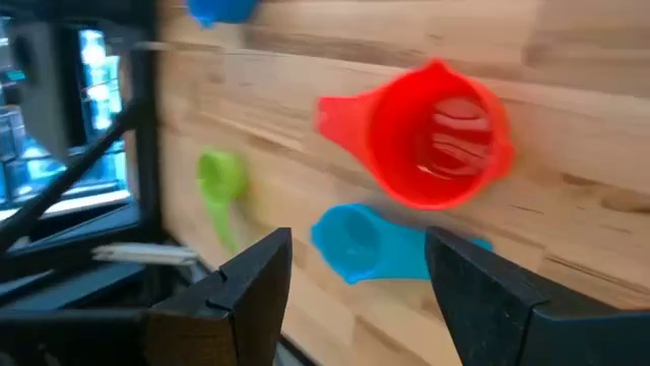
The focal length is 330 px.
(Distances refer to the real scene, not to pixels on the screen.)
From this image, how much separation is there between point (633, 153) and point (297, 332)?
1.136ft

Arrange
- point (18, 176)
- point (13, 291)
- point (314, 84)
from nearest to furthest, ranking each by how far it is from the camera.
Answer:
point (314, 84) < point (13, 291) < point (18, 176)

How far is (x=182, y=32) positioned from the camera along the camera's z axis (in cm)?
43.6

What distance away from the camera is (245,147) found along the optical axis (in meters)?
0.39

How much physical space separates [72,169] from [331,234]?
42.2cm

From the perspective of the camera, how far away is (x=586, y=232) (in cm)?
18.2

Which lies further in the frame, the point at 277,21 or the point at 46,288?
the point at 46,288

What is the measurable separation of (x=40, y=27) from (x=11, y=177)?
2567mm

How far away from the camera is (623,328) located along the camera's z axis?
0.04 m

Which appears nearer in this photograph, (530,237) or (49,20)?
(530,237)

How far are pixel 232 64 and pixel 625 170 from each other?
14.17 inches

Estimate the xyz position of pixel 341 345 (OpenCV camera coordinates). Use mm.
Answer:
(11, 164, 333)

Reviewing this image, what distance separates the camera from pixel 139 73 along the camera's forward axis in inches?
19.74

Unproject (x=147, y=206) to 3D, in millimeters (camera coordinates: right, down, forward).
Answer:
(-327, 41, 583)

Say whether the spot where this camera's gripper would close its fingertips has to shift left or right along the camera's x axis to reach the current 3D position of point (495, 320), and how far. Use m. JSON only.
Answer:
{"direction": "right", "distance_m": 0.024}

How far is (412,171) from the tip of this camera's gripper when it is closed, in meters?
0.13

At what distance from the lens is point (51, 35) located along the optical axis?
2.215 ft

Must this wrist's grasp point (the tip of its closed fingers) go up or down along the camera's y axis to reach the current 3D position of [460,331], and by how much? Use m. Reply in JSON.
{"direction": "down", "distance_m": 0.019}

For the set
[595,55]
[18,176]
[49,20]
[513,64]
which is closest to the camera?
[595,55]

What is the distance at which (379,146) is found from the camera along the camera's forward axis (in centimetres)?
21.4

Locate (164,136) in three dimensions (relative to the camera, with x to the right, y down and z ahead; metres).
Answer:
(-0.271, -0.077, 0.531)

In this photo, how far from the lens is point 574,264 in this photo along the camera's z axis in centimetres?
18.8

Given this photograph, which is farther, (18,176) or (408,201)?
(18,176)

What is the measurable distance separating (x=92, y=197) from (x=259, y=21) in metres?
3.23

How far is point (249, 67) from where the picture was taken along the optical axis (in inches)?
13.96

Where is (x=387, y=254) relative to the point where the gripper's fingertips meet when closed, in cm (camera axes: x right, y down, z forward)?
(3.1, 3.4, 13.3)

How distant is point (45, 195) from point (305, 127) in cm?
39.9
